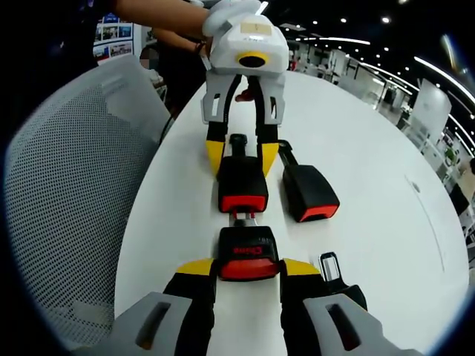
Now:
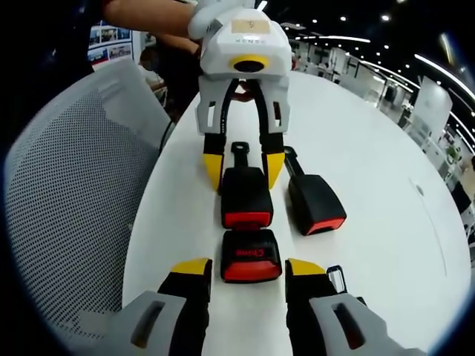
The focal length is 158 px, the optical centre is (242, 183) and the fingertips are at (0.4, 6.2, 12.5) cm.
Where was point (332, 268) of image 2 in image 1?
[326, 254]
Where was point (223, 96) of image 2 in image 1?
[227, 89]
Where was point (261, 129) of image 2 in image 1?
[258, 121]
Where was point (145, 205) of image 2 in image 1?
[142, 197]
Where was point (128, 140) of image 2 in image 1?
[127, 134]
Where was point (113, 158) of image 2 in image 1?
[113, 150]
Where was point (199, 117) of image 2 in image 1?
[204, 107]
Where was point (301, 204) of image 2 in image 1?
[295, 191]
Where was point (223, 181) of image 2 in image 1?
[221, 168]
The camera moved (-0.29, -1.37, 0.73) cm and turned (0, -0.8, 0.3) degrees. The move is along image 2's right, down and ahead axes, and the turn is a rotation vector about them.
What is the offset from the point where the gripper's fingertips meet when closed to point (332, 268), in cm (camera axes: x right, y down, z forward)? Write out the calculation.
Same point in image 1: (326, 254)
Lens distortion: too large to triangulate
Depth ≈ 13.1 cm
Right of the camera ≈ 9.7 cm
Down from the camera ≈ 9.1 cm
From the fingertips = (right, down, depth) - fingertips = (9.7, 9.1, 13.1) - (0.4, 6.2, 12.5) = (9.3, 2.9, 0.6) cm
Between the fingers? no
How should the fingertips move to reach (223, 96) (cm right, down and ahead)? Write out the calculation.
Same point in image 1: (227, 89)
Lens distortion: too large to triangulate
Depth ≈ 14.6 cm
Right of the camera ≈ -2.0 cm
Down from the camera ≈ -9.1 cm
From the fingertips = (right, down, depth) - fingertips = (-2.0, -9.1, 14.6) - (0.4, 6.2, 12.5) = (-2.4, -15.3, 2.1) cm
Between the fingers? no
